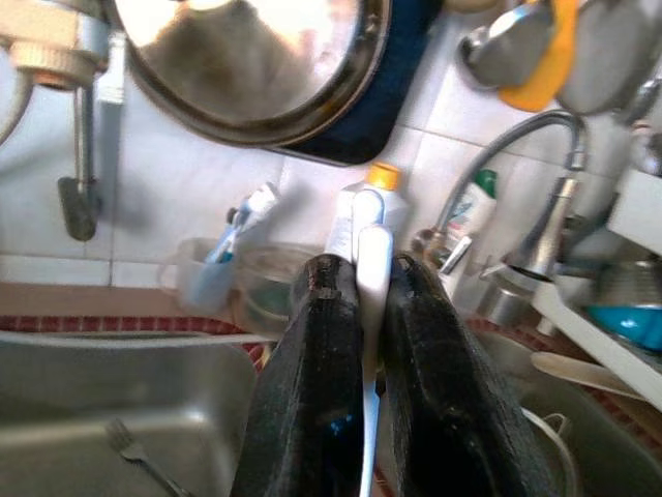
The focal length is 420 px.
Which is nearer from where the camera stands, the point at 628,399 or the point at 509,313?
the point at 628,399

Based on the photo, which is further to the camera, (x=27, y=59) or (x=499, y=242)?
(x=499, y=242)

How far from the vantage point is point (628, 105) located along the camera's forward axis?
24.36 inches

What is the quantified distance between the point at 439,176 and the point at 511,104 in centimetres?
14.4

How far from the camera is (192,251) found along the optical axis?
1.647 ft

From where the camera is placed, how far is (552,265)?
43.7cm

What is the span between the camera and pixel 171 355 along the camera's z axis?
48.8 centimetres

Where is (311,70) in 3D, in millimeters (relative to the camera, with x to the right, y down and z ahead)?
(-22, -169, 398)

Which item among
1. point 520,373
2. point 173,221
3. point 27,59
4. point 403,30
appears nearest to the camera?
point 27,59

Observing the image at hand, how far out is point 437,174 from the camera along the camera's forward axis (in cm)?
62.9

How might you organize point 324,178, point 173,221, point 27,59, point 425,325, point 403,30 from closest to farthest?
point 425,325, point 27,59, point 403,30, point 173,221, point 324,178

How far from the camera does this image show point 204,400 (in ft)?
1.71

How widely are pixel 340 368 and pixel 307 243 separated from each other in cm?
53.4

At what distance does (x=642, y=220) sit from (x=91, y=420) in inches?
30.45

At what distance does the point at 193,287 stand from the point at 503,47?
0.48 m

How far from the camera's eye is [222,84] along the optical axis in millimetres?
399

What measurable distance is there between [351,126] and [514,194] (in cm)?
34.7

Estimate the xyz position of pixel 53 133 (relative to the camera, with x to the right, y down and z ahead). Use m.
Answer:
(-0.286, -0.116, 0.419)

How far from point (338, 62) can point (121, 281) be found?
14.63 inches

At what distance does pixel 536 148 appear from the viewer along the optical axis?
656 mm

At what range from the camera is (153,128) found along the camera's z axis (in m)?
0.46

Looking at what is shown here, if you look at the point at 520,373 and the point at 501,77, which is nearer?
the point at 501,77

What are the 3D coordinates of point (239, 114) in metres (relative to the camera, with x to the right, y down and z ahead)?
(-0.095, -0.133, 0.414)
